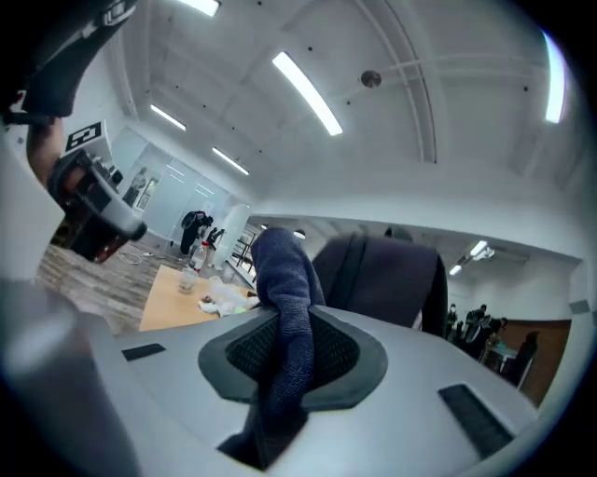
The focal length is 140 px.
- the spot at (407, 169) z distance from camera: 6.6 feet.
- measured distance the spot at (169, 187) to the spot at (360, 111): 17.3 feet.
- the spot at (366, 152) distance to camera: 8.2 feet.
- the spot at (356, 209) vs the spot at (169, 187) farther: The spot at (169, 187).
- the spot at (360, 111) observed depth: 5.8 feet.
